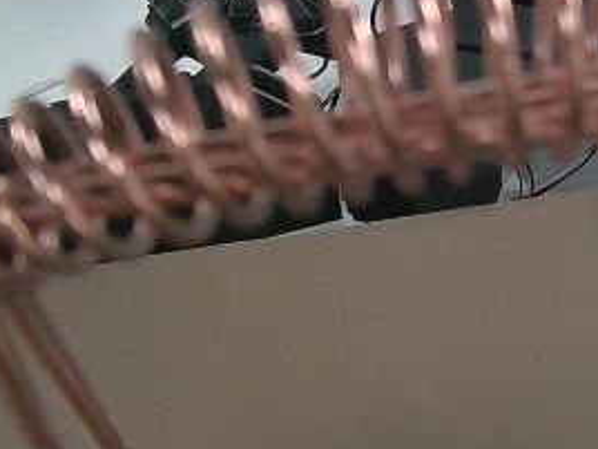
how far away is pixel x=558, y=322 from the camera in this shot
About 17.9in
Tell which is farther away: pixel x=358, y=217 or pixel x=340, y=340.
Pixel x=358, y=217
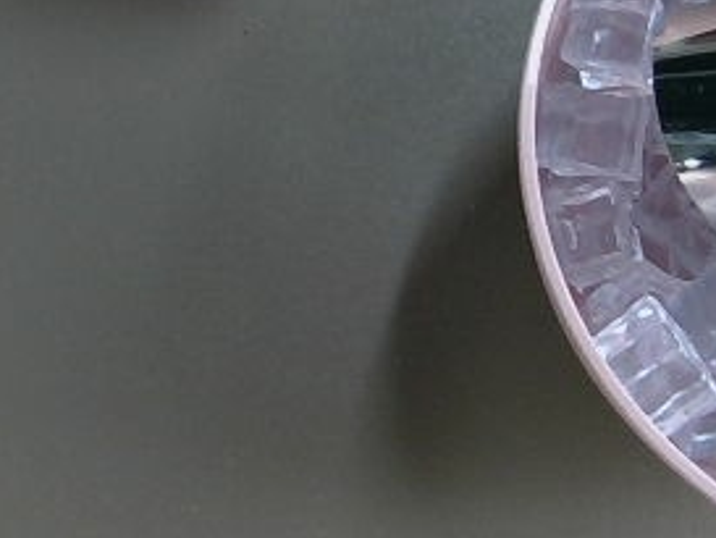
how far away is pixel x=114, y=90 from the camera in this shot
About 14.5in
